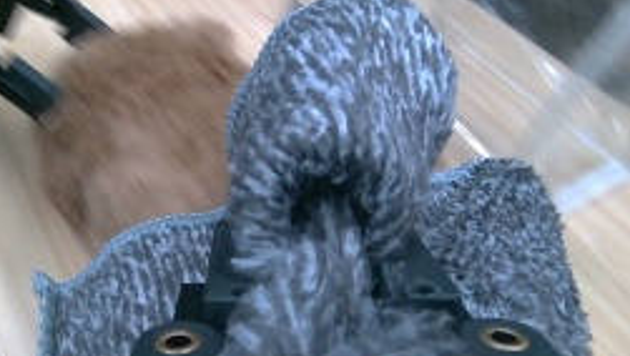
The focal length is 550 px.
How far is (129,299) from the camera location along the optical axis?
129 millimetres

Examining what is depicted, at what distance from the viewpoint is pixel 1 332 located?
26.3 centimetres

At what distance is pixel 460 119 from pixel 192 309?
1.393ft

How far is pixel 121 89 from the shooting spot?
0.870 feet

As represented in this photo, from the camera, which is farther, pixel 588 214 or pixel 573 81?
pixel 588 214

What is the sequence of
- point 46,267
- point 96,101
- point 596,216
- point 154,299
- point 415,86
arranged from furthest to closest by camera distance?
point 596,216 → point 46,267 → point 96,101 → point 154,299 → point 415,86

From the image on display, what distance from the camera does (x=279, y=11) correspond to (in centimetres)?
54.8

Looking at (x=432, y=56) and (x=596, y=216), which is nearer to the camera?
(x=432, y=56)

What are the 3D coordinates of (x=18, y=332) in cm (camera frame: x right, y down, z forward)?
(-15.4, 8.0, 26.6)

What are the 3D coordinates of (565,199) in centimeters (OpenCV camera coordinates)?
(19.0, 1.7, 43.5)

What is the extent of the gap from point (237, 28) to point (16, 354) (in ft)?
1.15

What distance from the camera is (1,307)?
27.3 cm

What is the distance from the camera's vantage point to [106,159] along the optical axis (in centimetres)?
24.6

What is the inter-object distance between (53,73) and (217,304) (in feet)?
1.29

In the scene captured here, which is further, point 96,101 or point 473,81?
point 473,81

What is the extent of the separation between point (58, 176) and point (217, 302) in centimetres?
21.3

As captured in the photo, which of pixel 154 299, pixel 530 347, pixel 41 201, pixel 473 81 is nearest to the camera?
pixel 530 347

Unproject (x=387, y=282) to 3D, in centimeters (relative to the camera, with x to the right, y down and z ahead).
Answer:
(1.2, 1.7, 9.0)

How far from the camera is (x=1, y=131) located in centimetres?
36.0

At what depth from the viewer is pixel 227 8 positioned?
1.752 feet

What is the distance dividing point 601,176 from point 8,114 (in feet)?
1.50

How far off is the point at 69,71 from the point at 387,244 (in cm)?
24.1

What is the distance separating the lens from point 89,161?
249mm
